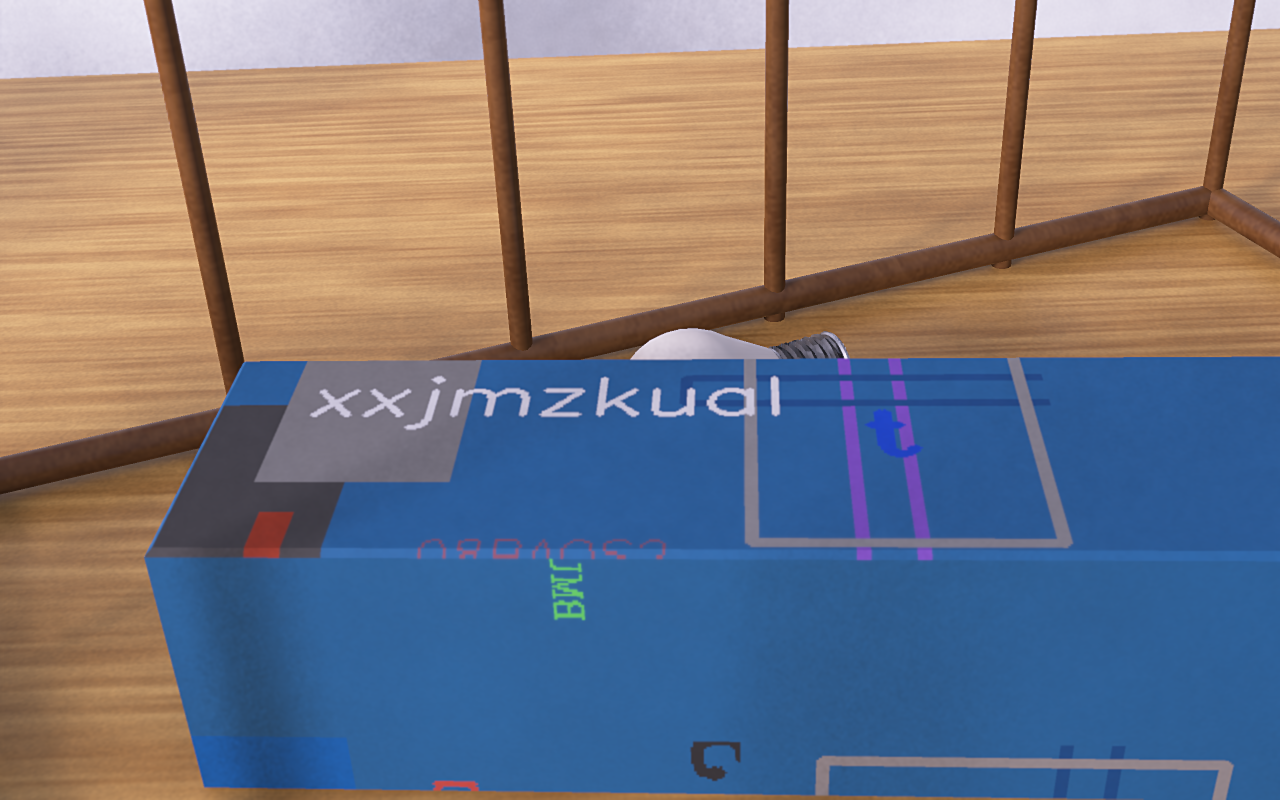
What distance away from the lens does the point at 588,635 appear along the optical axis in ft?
0.607

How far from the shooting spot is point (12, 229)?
1.137 ft

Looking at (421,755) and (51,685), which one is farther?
(51,685)

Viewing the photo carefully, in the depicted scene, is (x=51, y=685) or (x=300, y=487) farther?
(x=51, y=685)

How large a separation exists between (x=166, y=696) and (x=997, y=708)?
11.2 cm

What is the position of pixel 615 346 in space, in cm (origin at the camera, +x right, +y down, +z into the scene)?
(-0.4, -1.0, 28.7)

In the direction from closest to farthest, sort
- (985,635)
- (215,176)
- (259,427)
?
(985,635), (259,427), (215,176)

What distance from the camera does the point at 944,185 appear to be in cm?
34.8

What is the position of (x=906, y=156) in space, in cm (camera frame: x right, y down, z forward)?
(6.1, -5.6, 36.2)

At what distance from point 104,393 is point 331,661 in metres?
0.119

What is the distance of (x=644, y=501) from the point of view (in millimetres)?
187

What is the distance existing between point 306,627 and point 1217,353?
0.177 meters

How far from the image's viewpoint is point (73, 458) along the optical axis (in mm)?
259

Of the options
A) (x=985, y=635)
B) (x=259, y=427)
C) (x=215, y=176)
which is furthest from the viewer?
(x=215, y=176)

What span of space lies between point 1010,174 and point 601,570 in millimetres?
158

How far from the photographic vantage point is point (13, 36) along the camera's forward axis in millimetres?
574

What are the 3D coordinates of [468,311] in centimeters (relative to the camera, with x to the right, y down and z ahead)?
(-3.3, -1.7, 30.8)

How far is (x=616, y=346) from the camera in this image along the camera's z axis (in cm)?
28.8

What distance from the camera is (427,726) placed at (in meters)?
0.194

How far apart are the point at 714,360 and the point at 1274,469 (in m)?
0.072

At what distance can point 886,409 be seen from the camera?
201mm
